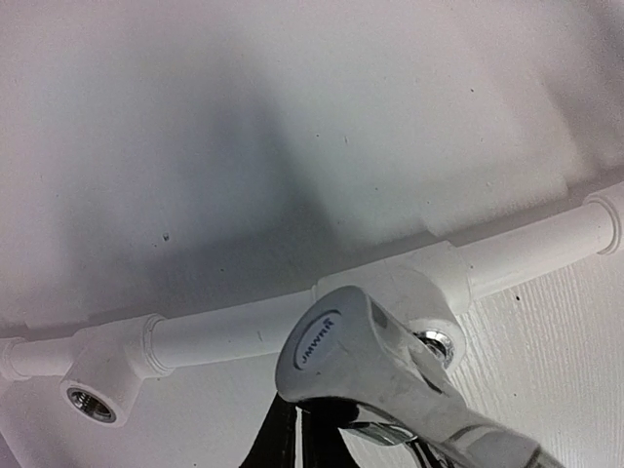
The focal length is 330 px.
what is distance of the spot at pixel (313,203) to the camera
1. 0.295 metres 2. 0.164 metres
2.

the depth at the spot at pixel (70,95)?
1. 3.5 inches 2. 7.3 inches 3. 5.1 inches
2.

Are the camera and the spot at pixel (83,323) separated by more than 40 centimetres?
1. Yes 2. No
2.

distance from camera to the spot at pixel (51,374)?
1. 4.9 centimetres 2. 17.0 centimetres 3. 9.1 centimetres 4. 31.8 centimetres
2.

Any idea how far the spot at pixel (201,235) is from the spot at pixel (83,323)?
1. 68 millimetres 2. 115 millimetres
2.

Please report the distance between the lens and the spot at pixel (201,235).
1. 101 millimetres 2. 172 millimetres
2.

